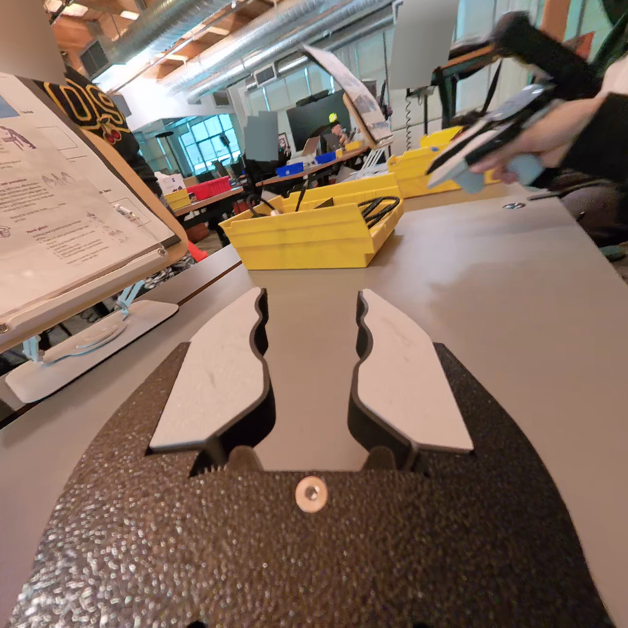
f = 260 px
Weighing the point at (461, 76) against the point at (593, 6) for camera distance, the nearer is the point at (461, 76).
The segment joining the point at (461, 76) and the point at (335, 388) has a length of one hundred thirty-nine inches.
In the depth comparison of the point at (615, 510) and the point at (540, 3), the closer one is the point at (615, 510).
